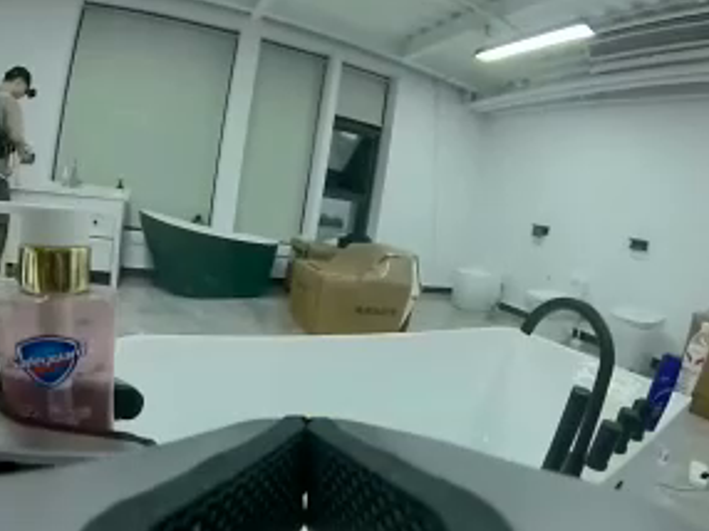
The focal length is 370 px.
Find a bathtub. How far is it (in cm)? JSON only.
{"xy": [194, 259], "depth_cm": 300.8}
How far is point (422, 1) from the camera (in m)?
2.96
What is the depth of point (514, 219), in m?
4.19
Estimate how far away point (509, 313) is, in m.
4.03
